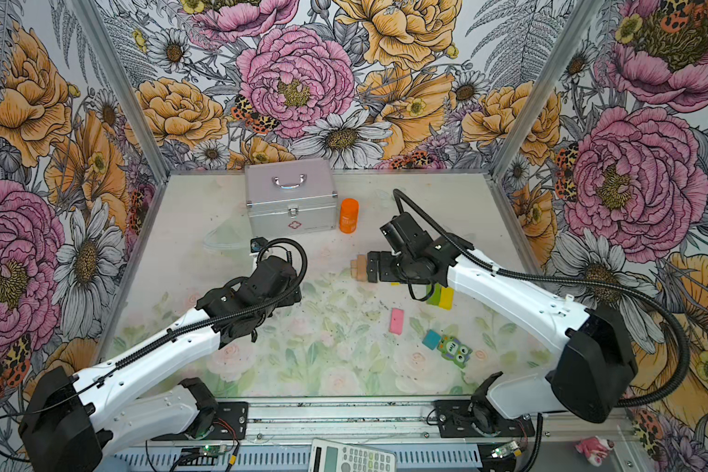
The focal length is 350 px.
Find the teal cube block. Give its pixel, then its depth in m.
(430, 339), 0.869 m
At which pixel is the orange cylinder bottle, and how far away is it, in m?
(348, 208), 1.024 m
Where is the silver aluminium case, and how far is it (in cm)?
(294, 196), 96.4 cm
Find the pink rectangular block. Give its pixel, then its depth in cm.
(397, 318), 90.5 cm
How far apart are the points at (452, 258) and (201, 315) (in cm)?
40.3
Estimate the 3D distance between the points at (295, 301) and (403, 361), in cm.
32.6
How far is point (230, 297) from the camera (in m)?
0.574
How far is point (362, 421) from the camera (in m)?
0.769
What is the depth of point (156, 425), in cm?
55.7
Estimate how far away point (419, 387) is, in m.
0.813
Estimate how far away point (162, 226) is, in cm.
111.0
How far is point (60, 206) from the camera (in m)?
0.776
